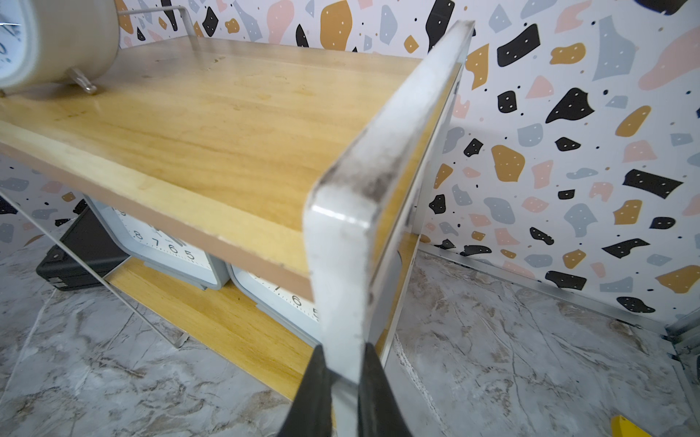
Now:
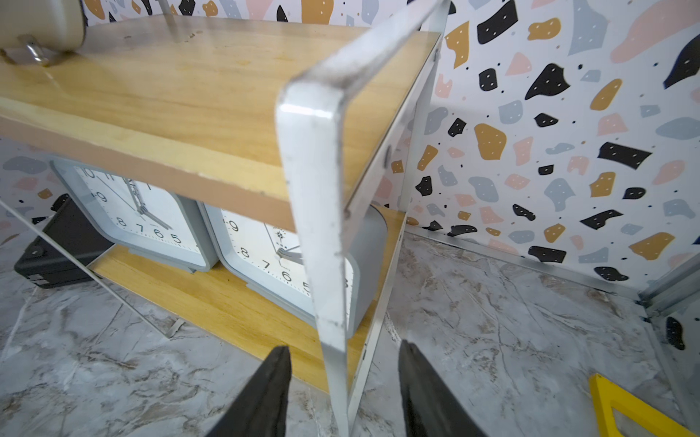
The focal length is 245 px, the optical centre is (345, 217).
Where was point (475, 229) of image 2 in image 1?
[489, 250]
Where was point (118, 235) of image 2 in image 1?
[134, 247]
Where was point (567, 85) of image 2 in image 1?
[590, 110]
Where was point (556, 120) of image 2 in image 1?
[578, 145]
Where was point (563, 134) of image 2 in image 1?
[585, 159]
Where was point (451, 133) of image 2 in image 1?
[467, 153]
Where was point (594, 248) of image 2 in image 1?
[617, 277]
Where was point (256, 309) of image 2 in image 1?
[265, 331]
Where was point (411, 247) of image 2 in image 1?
[422, 265]
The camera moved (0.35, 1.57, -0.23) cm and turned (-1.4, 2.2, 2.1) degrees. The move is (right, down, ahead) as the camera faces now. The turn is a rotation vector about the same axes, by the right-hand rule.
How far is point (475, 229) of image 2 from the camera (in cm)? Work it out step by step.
Match in image 1: (489, 250)
Lens distortion: small
Corrected for the turn = (489, 250) rotated by (1.4, -2.2, -2.1) degrees = (477, 238)
Shift in y = 238 - 229 = 9 px, too small to triangulate
Depth ~ 48.8 cm
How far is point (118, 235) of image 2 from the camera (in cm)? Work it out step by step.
Match in image 1: (134, 247)
Lens distortion: small
Corrected for the turn = (134, 247) rotated by (1.4, -2.2, -2.1) degrees = (119, 250)
Shift in y = 250 - 235 = 15 px
Pixels from centre = 250 - 217 = 33 px
Depth = (focal length * move down - pixels from centre * move ahead) / shift = (245 * 1.57 - 33 * (-0.23)) / 15 = (384.65 - (-7.59)) / 15 = 392.24 / 15 = 26.1 cm
